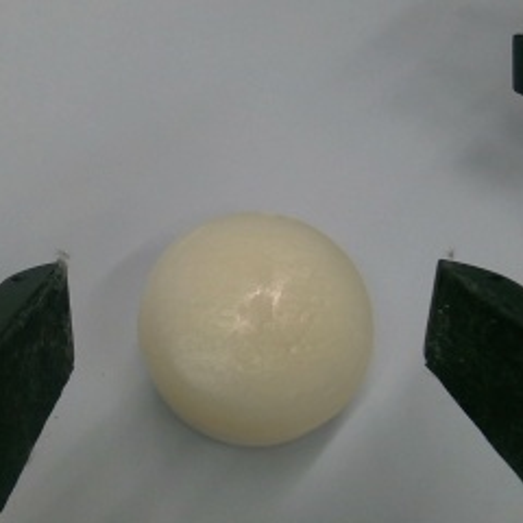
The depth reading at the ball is 12.2 cm.
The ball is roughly 6.4 cm across.
